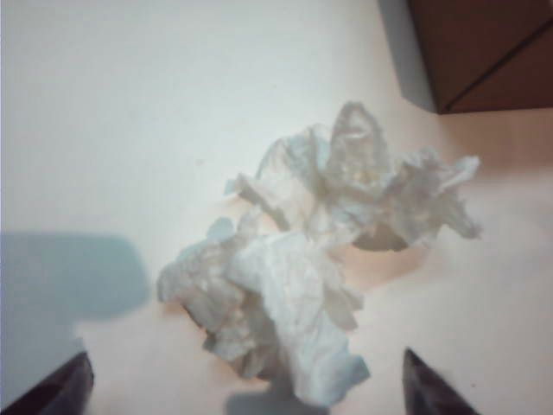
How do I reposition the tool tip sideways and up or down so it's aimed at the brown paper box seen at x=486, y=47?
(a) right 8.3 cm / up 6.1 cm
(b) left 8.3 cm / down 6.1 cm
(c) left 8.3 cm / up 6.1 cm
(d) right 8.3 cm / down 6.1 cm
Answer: (a)
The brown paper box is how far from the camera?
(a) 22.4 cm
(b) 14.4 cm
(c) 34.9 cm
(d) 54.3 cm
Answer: (b)
